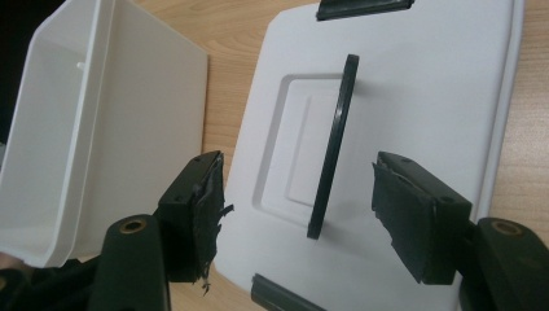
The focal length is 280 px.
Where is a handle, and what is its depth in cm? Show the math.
Position in the image: (333, 145)
Edge pixels: (312, 239), (354, 54)
Size in the image = sqrt((354 - 312)^2 + (239 - 54)^2) = 190 px
Actual size: about 10.4 cm
Depth = focal length * actual size / size in the image = 280 * 10.4 / 190 = 15.3 cm
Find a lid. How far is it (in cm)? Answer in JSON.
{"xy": [420, 91], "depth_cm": 16.6}
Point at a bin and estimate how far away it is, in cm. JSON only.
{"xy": [97, 130], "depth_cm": 21.0}
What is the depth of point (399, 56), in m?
0.177
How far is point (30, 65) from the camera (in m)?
0.317
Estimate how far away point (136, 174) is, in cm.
23.7
